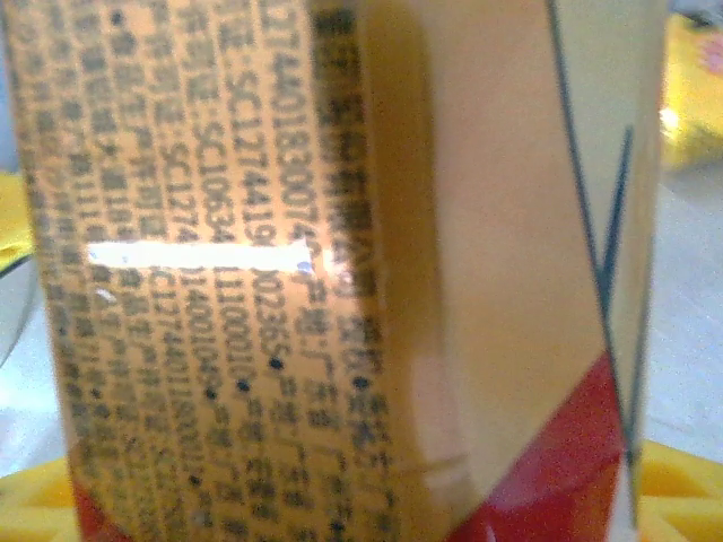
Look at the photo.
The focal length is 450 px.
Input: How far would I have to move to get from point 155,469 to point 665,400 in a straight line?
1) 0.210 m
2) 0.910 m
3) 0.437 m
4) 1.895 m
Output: 1) 0.210 m
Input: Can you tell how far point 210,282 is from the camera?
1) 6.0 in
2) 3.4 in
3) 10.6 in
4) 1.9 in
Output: 4) 1.9 in
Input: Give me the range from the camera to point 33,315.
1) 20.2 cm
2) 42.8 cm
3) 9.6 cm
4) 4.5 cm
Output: 2) 42.8 cm
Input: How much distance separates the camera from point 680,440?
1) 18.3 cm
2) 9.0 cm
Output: 1) 18.3 cm
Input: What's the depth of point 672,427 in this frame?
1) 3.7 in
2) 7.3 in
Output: 2) 7.3 in
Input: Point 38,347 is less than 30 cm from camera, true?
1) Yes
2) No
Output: 2) No
